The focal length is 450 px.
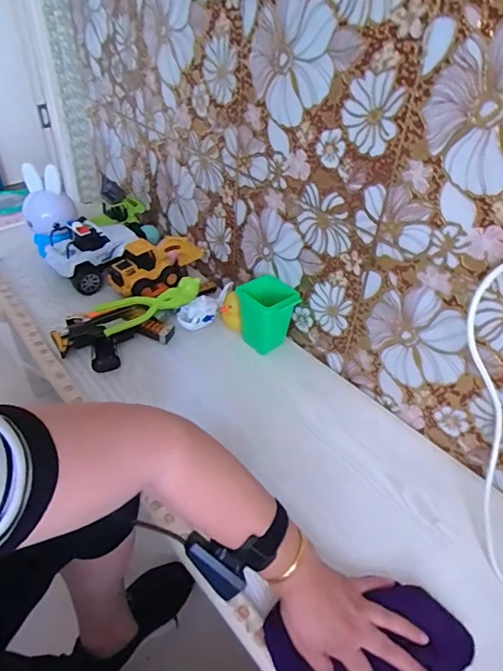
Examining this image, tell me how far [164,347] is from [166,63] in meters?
0.52

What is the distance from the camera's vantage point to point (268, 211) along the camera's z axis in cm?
75.3

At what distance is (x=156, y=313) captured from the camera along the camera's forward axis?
844mm

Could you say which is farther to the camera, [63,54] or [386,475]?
[63,54]

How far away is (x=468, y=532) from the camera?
1.877ft

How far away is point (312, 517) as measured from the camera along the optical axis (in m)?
0.63

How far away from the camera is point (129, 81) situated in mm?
921

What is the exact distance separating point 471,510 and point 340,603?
0.806ft

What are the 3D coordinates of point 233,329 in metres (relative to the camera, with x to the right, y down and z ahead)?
(-0.035, -0.011, 0.862)

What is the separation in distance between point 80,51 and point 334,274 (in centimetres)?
84.1

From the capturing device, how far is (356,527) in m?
0.61

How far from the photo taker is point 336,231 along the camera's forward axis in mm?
668

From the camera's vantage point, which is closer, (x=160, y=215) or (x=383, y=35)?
(x=383, y=35)

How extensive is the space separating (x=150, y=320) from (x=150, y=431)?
484 mm

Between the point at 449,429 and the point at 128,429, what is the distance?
1.615 ft

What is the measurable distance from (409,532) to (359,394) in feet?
0.78

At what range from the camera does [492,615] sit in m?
0.50

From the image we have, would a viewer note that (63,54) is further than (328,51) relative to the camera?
Yes

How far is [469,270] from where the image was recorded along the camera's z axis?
1.757 ft

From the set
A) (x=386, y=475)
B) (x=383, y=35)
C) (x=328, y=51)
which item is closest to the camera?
(x=383, y=35)

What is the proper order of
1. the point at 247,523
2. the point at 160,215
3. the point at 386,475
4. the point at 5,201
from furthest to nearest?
the point at 5,201
the point at 160,215
the point at 386,475
the point at 247,523

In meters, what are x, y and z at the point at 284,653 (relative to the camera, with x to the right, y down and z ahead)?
(0.032, 0.316, 0.444)

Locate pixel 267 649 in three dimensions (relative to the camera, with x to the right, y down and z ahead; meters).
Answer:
(0.016, 0.326, 0.465)
